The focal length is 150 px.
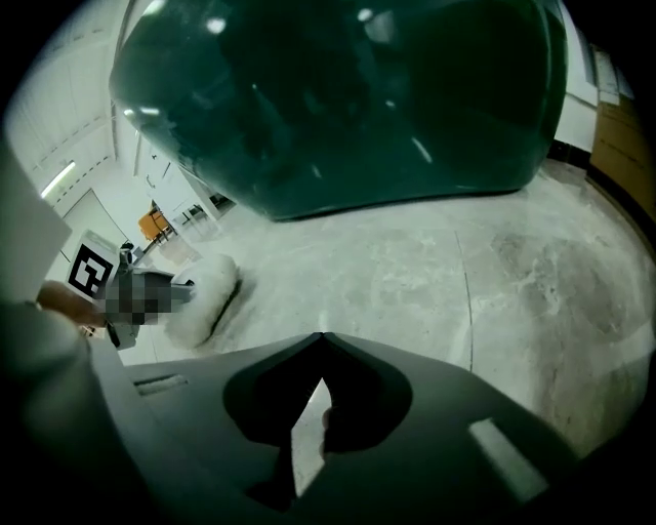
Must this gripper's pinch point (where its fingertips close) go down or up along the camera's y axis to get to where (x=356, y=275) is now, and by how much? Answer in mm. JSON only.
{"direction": "up", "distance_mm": 32}

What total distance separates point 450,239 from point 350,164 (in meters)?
0.180

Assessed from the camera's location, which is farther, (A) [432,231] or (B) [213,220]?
(B) [213,220]

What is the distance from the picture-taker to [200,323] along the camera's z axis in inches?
7.17

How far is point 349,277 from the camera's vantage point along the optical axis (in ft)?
0.645

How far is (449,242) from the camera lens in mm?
176

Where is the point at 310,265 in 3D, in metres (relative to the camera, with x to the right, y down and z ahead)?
(-0.027, 0.009, 0.236)

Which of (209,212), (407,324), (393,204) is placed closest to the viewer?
(407,324)

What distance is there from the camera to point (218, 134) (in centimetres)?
17.7

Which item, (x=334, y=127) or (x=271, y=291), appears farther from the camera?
(x=271, y=291)

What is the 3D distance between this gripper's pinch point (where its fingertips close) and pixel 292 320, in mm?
83

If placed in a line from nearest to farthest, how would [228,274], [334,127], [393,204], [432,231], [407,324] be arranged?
[407,324] → [334,127] → [432,231] → [228,274] → [393,204]

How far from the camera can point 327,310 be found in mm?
174

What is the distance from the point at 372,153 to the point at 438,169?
0.105m

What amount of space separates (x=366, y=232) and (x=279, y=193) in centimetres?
18.5

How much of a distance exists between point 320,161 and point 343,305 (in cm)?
20.8

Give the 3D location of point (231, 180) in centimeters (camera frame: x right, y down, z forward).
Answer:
(-19.6, -15.9, 26.7)

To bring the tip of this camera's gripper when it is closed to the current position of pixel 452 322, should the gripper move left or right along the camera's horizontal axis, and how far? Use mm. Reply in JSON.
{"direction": "right", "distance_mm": 123}

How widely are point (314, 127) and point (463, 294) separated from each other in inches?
10.50

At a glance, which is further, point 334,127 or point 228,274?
point 228,274

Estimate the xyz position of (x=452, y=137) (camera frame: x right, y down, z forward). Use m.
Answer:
(0.165, -0.160, 0.140)

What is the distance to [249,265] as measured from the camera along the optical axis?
0.299 m

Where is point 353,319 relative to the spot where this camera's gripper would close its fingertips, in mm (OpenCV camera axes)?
(34, 10, 49)

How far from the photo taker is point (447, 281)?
145 mm

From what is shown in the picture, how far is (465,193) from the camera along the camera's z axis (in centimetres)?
22.5

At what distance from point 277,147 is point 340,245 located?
0.600 feet

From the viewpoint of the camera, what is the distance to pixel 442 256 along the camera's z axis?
0.166 m
